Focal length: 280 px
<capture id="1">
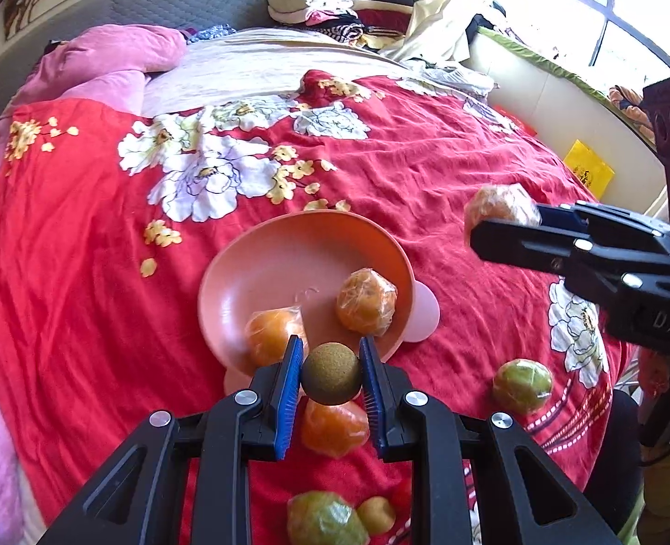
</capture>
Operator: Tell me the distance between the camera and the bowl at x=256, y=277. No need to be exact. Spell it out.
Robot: two hundred seven millimetres
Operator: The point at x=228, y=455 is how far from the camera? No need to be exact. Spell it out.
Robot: fifty-four millimetres
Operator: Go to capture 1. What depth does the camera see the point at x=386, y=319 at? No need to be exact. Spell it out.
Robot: one hundred eighty-eight millimetres
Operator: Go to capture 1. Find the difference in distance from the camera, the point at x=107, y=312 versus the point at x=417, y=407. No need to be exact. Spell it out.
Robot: one hundred six millimetres
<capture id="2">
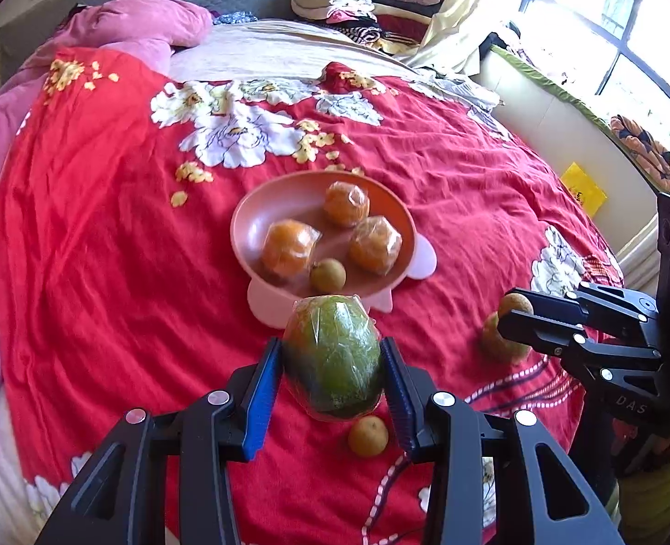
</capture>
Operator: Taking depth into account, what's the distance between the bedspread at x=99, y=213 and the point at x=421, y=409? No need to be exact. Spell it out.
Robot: three hundred seven millimetres
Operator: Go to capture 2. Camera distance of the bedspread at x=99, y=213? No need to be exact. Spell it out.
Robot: two hundred five millimetres
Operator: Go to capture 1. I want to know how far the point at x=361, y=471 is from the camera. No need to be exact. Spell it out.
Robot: one hundred forty-eight millimetres
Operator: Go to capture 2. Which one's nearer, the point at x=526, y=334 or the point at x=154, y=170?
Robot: the point at x=526, y=334
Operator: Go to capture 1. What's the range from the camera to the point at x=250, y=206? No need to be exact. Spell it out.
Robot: two hundred fifty-three millimetres
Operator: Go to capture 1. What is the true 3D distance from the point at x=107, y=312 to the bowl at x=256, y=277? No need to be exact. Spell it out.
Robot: one hundred thirty-five millimetres
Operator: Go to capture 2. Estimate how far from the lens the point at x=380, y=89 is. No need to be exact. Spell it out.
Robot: four hundred twenty-four millimetres
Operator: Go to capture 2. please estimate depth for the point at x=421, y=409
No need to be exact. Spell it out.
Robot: seventy-four millimetres
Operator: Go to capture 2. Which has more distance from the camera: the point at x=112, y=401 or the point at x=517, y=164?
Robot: the point at x=517, y=164
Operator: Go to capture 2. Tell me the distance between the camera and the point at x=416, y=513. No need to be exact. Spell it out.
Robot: one hundred thirty-one millimetres
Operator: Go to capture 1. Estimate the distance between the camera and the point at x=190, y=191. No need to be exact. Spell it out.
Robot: two hundred fifty-eight millimetres
